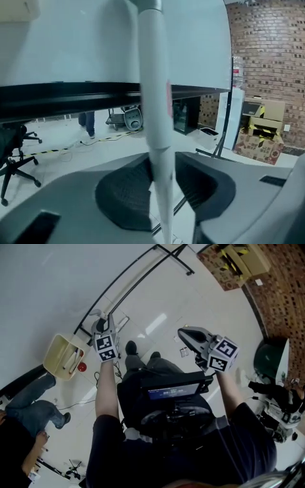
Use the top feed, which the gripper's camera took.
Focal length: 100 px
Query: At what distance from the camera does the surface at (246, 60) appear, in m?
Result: around 0.877 meters
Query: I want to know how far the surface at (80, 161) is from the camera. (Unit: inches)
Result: around 40.2 inches
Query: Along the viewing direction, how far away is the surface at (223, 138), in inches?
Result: around 31.7 inches
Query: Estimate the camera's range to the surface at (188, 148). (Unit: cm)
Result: around 131.3 centimeters
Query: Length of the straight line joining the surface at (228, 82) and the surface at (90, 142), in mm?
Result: around 1782 millimeters
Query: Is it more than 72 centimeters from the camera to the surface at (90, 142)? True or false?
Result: true
